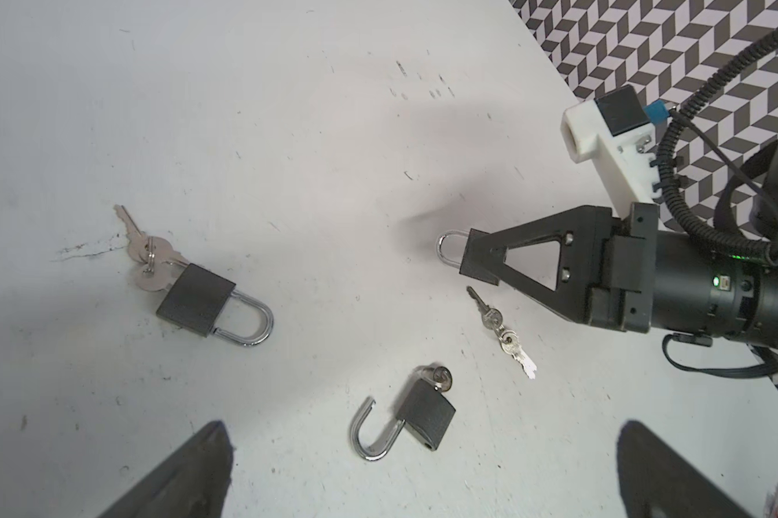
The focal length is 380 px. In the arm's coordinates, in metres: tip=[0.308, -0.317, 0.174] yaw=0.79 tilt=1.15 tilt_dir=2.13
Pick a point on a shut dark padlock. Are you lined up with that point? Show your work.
Shut dark padlock: at (196, 301)
Where the gripper would land, going straight down: (283, 491)
Offset right in the image ≈ -0.067 m
Offset up in the image ≈ 0.082 m
Image right, in the arm's axes = (cos(yaw), sin(yaw)) = (cos(0.79), sin(0.79)) = (0.704, 0.710)
Image up, in the arm's axes = (-sin(yaw), cos(yaw)) = (-0.710, 0.704)
Move = offset right × image right + offset up × image up = -0.067 × (0.704, 0.710) + 0.082 × (-0.710, 0.704) = (-0.105, 0.010) m
Target = tip + move = (0.308, -0.317) + (-0.105, 0.010) = (0.203, -0.307) m
Distance to move = √((-0.105)² + 0.010²) = 0.105 m
Lined up (within 0.02 m)? 0.105 ≥ 0.02, so no
